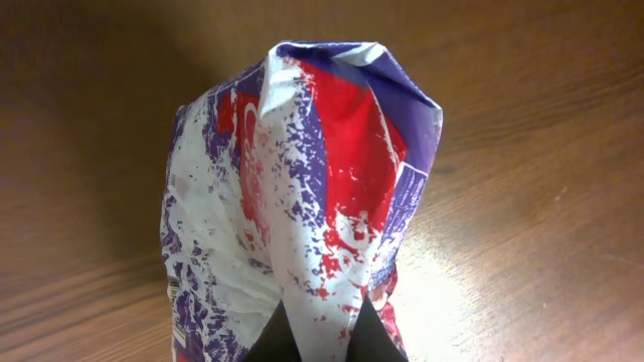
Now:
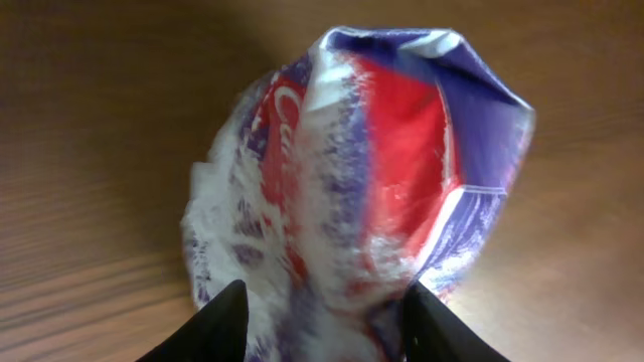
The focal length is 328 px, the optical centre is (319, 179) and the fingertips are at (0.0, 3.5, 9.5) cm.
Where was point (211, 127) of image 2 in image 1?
[167, 140]
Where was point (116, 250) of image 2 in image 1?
[90, 259]
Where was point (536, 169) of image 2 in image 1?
[479, 157]
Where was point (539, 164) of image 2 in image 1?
[481, 152]
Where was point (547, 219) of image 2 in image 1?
[493, 203]
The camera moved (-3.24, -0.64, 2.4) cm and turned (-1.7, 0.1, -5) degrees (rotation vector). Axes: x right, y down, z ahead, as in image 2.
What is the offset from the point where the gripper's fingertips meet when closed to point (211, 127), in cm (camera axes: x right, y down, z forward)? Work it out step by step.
In image 1: (167, 140)
Lens distortion: small
Without the rotation = (167, 140) rotated by (1.7, -0.1, 5) degrees = (170, 117)
Parallax in x = 170 - 211 = -41 px
Pixels from centre = 170 - 319 = -149 px
Depth = (focal length * move right - pixels from centre * move ahead) / parallax = (328 * (-3.24) - (-149) * 2.4) / (-41) = (-1062.72 - (-357.6)) / (-41) = -705.12 / (-41) = 17.2 cm
Right of the camera = (x - centre x) * depth / focal length = (211 - 319) * 17.2 / 328 = -5.7 cm
Down from the camera = (y - centre y) * depth / focal length = (127 - 179) * 17.2 / 328 = -2.7 cm
From the fingertips = (right, down, depth) - fingertips = (-5.7, -2.7, 17.2) - (0.0, 3.5, 9.5) = (-5.7, -6.2, 7.7) cm
Is that point where the fingertips would close? no
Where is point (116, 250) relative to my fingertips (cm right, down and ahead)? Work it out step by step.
In image 1: (90, 259)
Lens distortion: small
Without the rotation = (90, 259) rotated by (1.7, -0.1, 5) degrees = (85, 229)
Parallax in x = 85 - 116 = -31 px
Pixels from centre = 85 - 319 = -234 px
Depth = (focal length * move right - pixels from centre * move ahead) / parallax = (328 * (-3.24) - (-234) * 2.4) / (-31) = (-1062.72 - (-561.6)) / (-31) = -501.12 / (-31) = 16.2 cm
Right of the camera = (x - centre x) * depth / focal length = (116 - 319) * 16.2 / 328 = -10.0 cm
Down from the camera = (y - centre y) * depth / focal length = (250 - 179) * 16.2 / 328 = 3.5 cm
From the fingertips = (right, down, depth) - fingertips = (-10.0, 3.5, 16.2) - (0.0, 3.5, 9.5) = (-10.0, 0.0, 6.7) cm
Is that point where the fingertips would close? no
